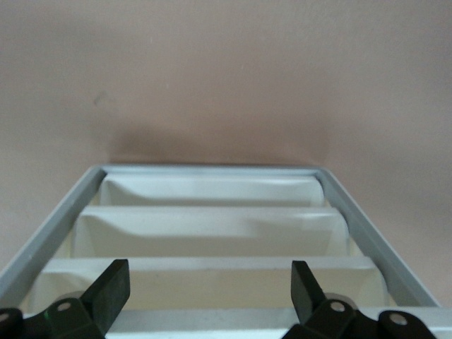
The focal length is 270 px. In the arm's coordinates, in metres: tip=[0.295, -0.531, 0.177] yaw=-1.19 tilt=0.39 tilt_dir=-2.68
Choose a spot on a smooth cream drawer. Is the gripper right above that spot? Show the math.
Smooth cream drawer: at (212, 229)
Going straight down, the gripper lands at: (211, 276)
Gap right in the image ≈ -0.003 m
Gap up in the image ≈ -0.043 m, after correcting for the viewing angle (in raw pixels, the point is above the landing spot)
Image right, in the arm's axes = (cos(yaw), sin(yaw)) = (cos(-1.19), sin(-1.19)) = (0.372, -0.928)
Image up, in the arm's axes = (-sin(yaw), cos(yaw)) = (0.928, 0.372)
Move = gap right · image right + gap up · image up = -0.003 · (0.372, -0.928) + (-0.043) · (0.928, 0.372) = (-0.041, -0.013) m
Target = tip + move = (0.295, -0.531) + (-0.041, -0.013) = (0.254, -0.544) m
Length of the move = √((-0.041)² + (-0.013)²) = 0.043 m
Lined up (within 0.02 m)? 0.043 ≥ 0.02, so no
